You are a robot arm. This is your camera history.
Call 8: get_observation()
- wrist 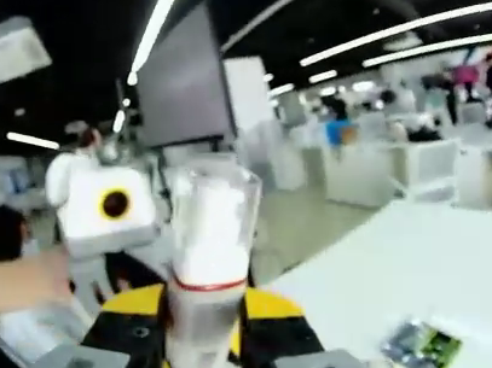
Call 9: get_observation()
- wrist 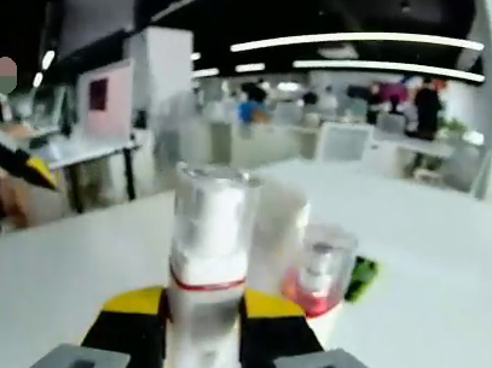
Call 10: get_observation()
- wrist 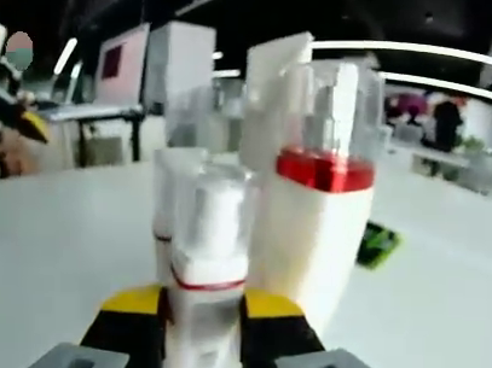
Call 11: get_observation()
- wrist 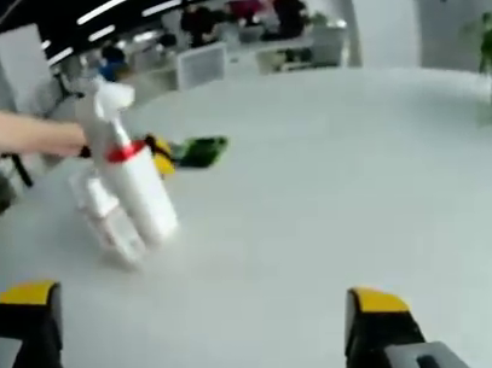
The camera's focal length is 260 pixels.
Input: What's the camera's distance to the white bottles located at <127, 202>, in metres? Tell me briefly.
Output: The white bottles located at <127, 202> sits about 0.25 metres away.
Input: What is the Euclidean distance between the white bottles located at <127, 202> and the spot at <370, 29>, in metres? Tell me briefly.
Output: ~2.78 metres
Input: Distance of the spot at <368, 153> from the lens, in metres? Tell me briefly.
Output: 0.38 metres, roughly.
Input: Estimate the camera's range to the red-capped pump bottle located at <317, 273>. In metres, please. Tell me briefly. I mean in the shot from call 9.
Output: Approximately 0.15 metres.
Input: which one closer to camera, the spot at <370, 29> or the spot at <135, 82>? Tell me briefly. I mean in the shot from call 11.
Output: The spot at <370, 29>, by the look of it.
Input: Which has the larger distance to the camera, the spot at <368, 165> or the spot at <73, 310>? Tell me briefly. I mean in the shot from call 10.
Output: That's the spot at <73, 310>.
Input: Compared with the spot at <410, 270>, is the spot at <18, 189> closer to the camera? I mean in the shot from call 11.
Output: no
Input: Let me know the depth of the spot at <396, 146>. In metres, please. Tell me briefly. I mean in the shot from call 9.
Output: Somewhere near 1.98 metres.
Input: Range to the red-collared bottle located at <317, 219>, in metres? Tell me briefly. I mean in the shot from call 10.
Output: Somewhere near 0.10 metres.
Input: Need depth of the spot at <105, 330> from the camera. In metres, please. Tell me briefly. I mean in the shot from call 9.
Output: Approximately 0.06 metres.
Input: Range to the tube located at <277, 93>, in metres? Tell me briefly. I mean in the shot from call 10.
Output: The depth is 0.13 metres.
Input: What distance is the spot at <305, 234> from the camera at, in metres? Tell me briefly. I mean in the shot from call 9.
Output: 0.16 metres from the camera.
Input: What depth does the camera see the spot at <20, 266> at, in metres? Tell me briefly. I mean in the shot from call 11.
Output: The spot at <20, 266> sits about 0.28 metres away.
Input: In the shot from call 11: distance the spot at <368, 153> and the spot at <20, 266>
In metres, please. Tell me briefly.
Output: Roughly 0.59 metres in a straight line.
